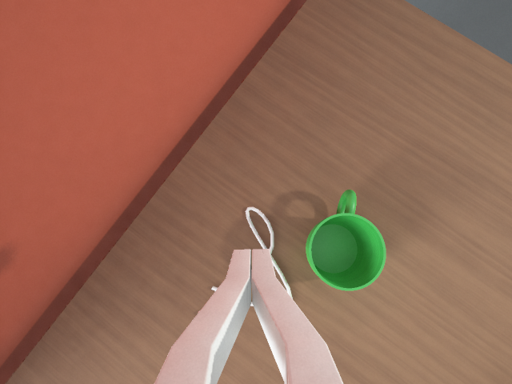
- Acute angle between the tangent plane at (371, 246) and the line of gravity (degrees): 5
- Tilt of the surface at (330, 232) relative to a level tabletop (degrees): 0
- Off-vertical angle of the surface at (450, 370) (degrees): 90
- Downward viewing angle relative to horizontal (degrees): 82
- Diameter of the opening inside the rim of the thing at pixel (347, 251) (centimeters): 7
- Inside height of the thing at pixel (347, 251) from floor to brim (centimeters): 6
